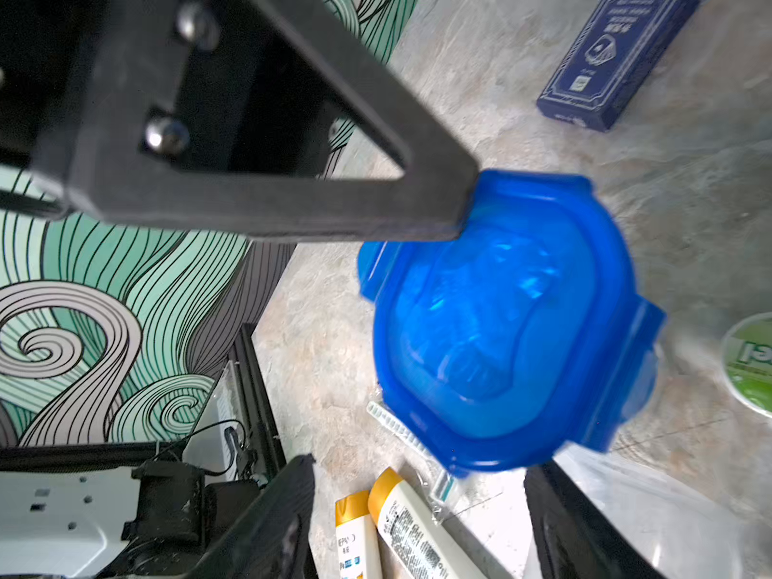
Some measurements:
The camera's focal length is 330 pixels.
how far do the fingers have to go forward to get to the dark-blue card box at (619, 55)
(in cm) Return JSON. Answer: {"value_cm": 21}
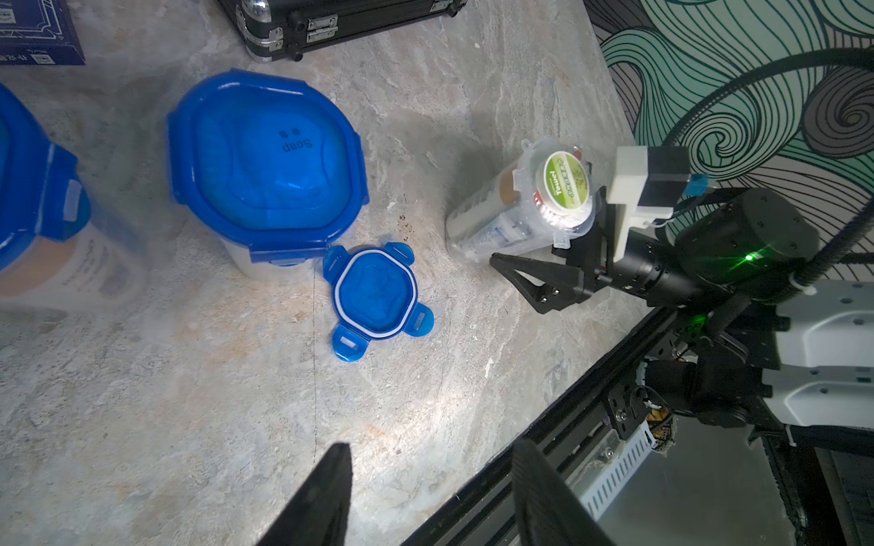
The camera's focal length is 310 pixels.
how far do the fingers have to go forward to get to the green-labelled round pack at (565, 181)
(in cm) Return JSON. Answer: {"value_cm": 18}
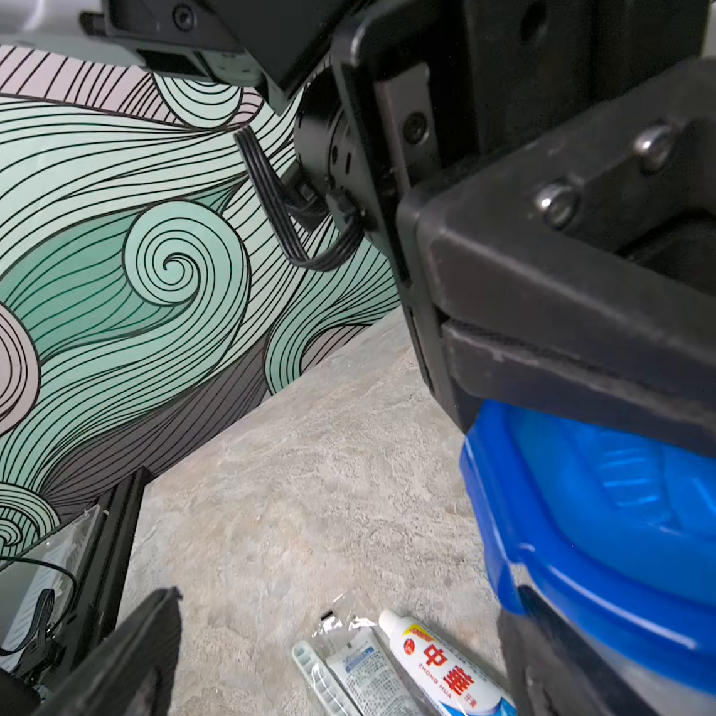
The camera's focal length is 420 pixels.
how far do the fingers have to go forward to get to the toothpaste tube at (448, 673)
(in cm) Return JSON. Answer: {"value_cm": 5}
